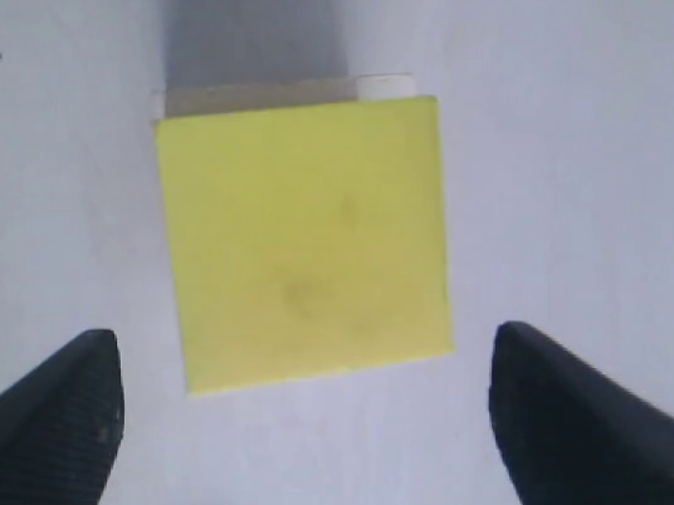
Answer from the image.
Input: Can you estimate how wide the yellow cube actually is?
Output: Around 0.059 meters.
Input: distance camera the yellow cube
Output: Around 0.131 meters.
